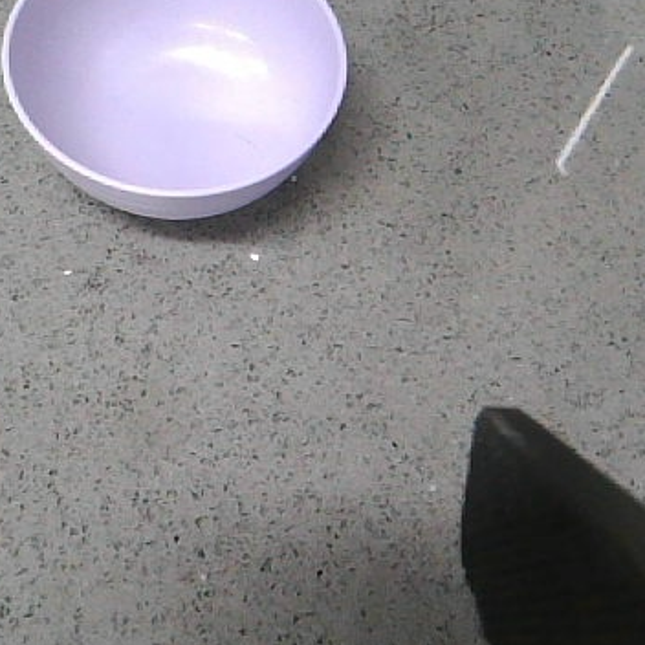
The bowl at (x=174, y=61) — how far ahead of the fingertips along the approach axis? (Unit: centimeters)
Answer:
30
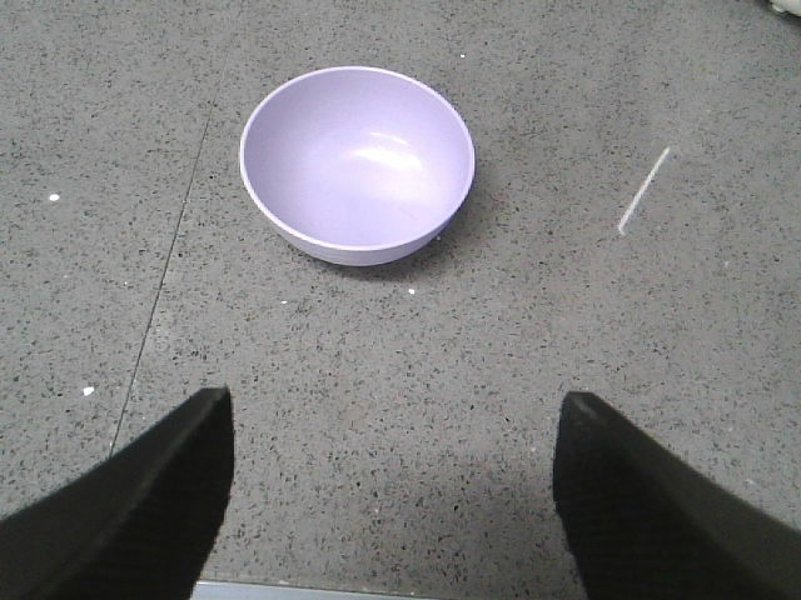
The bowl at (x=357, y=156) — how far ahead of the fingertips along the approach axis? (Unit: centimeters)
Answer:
30
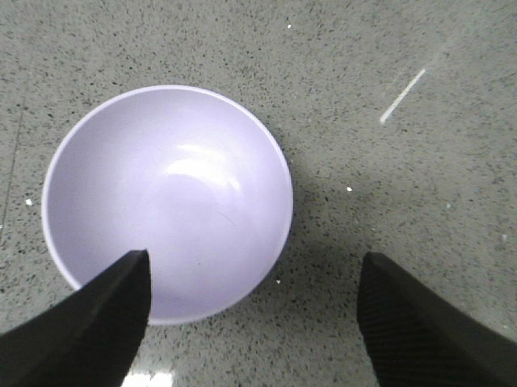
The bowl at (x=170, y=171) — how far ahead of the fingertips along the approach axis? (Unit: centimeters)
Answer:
15
